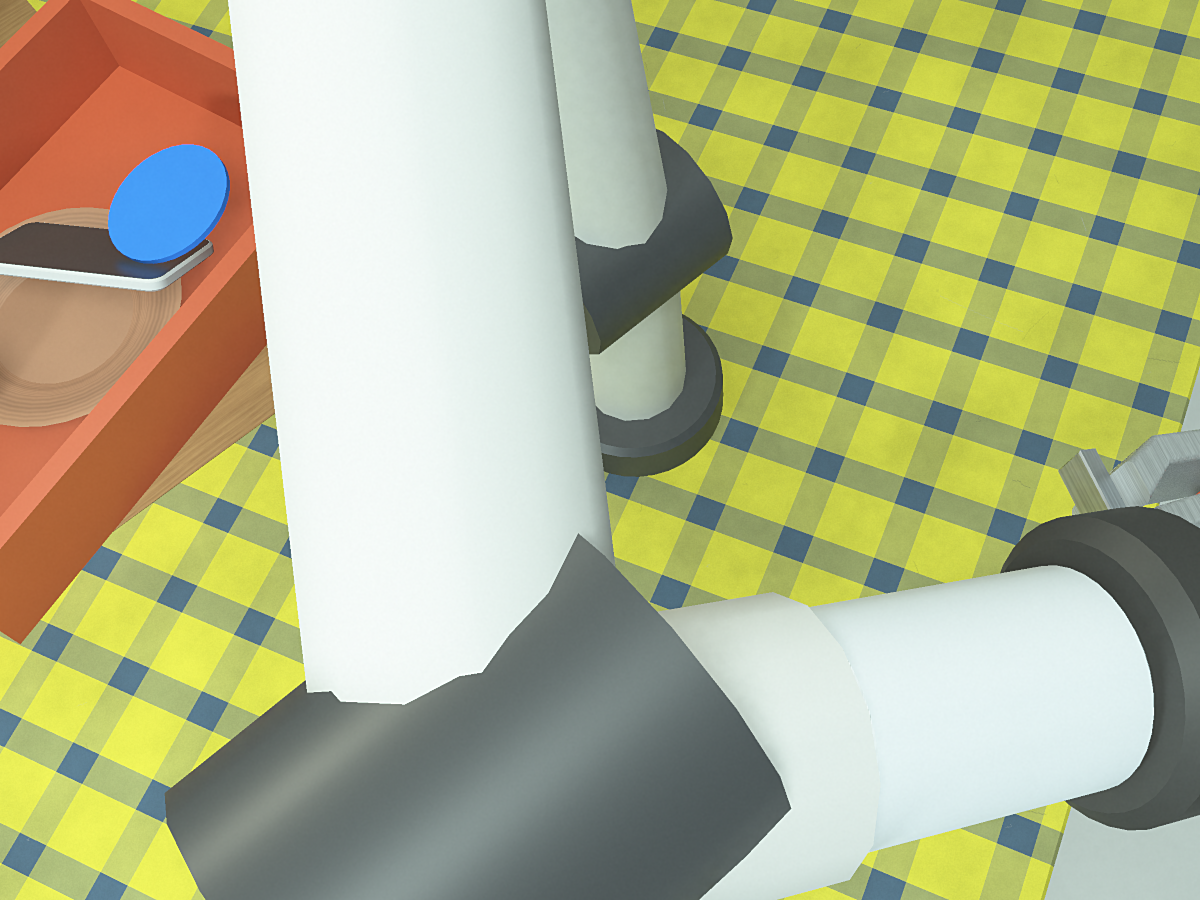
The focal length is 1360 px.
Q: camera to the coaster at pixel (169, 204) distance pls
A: about 33.7 inches
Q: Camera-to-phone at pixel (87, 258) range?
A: about 33.8 inches
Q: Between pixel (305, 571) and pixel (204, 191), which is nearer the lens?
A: pixel (305, 571)
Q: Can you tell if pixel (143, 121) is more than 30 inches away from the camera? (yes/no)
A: yes
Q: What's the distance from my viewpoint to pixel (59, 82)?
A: about 37.6 inches
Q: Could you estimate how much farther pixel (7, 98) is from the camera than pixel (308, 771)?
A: about 27.3 inches
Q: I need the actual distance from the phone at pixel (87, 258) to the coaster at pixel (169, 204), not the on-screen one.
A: about 2.5 inches
